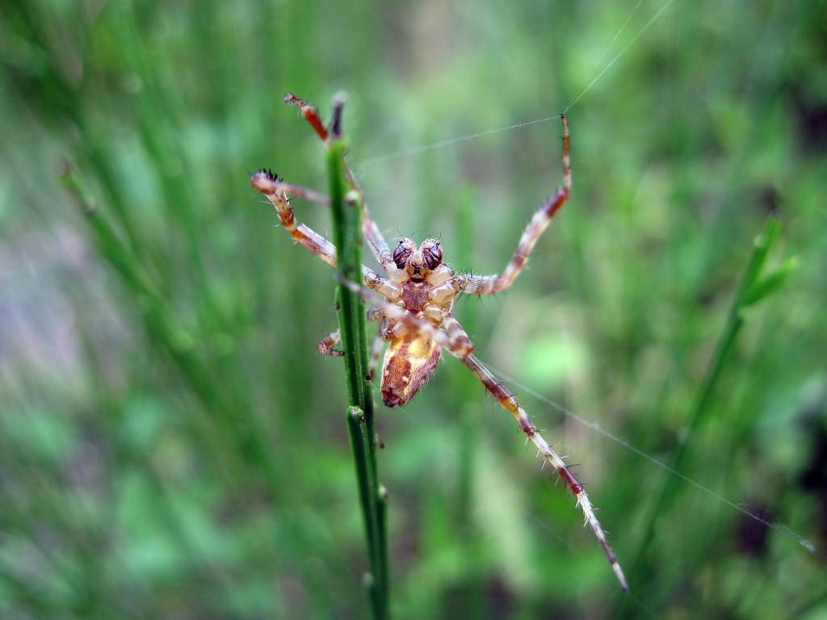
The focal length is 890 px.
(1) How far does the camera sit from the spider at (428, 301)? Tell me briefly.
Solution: In camera coordinates, the spider at (428, 301) has a depth of 5.3 centimetres.
